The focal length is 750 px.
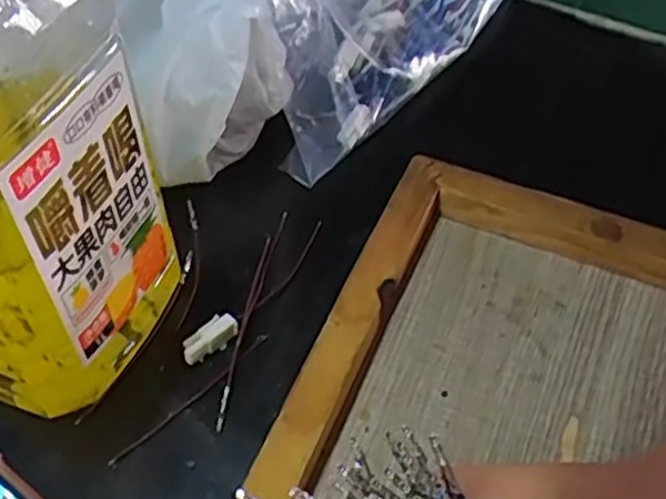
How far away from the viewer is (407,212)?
0.359 m

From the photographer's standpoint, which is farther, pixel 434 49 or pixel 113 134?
pixel 434 49

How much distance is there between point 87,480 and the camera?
29.2 cm

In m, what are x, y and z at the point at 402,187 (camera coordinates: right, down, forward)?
(0.034, -0.031, 0.375)

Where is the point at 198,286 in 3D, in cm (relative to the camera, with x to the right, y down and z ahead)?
(-6.3, 1.7, 35.0)

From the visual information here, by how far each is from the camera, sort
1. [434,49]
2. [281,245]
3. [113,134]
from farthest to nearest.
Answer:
1. [434,49]
2. [281,245]
3. [113,134]

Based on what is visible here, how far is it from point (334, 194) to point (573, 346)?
0.143 metres

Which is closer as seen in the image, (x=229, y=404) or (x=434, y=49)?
(x=229, y=404)

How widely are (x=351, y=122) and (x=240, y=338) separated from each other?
0.488ft

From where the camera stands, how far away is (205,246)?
0.366 meters

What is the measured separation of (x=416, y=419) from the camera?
1.005 ft

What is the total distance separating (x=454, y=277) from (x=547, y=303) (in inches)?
1.70

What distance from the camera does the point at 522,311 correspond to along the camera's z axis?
34.0 centimetres

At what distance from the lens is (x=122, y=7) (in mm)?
386

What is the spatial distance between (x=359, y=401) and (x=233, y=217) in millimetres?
121

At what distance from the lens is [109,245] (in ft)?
0.863

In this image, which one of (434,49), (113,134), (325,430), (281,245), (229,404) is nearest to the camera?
(113,134)

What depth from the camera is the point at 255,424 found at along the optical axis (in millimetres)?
309

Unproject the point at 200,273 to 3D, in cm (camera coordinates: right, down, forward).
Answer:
(-6.3, 1.1, 35.5)

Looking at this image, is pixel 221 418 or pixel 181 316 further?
pixel 181 316

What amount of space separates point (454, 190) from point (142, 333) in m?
0.162

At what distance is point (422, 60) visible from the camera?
1.503 feet

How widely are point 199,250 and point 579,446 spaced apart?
0.191 meters
